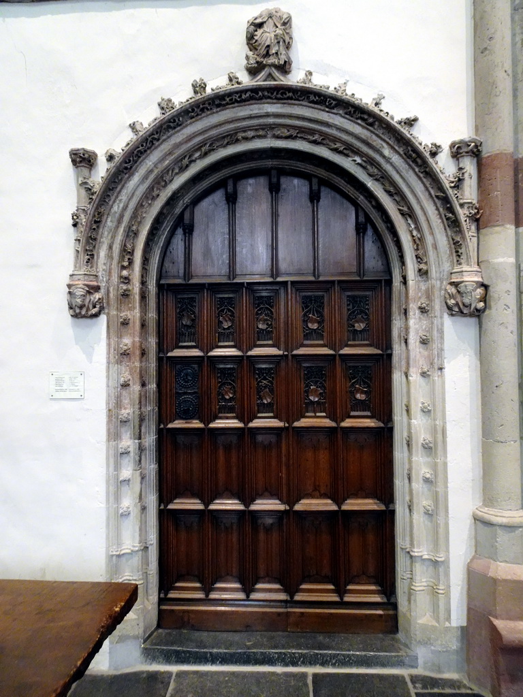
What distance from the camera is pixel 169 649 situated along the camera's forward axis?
256 cm

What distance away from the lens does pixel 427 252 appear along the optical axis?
2.55 metres

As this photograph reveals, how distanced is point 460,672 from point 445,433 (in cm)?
138

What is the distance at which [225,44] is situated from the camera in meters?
2.60

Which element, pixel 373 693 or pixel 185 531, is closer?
pixel 373 693

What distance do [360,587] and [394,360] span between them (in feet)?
5.04

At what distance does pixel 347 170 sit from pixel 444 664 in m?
3.06

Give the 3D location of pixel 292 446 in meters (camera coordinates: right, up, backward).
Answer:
(0.21, -0.66, -2.79)

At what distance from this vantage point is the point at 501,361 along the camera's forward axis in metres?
2.39

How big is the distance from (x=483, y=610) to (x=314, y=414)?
1438 mm

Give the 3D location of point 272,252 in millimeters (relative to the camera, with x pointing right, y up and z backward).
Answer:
(72, 653, -2820)

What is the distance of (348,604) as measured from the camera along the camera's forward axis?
274 cm

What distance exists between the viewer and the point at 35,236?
2.65m

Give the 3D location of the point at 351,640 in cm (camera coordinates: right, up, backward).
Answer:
(57, -185, -261)

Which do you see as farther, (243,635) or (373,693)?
(243,635)

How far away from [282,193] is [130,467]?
2.09 metres

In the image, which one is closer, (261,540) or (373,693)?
(373,693)

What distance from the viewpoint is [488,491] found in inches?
95.2

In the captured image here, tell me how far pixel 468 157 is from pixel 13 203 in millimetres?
2845

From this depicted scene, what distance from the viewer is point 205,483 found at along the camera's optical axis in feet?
9.21

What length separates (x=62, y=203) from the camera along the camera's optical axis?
264 cm
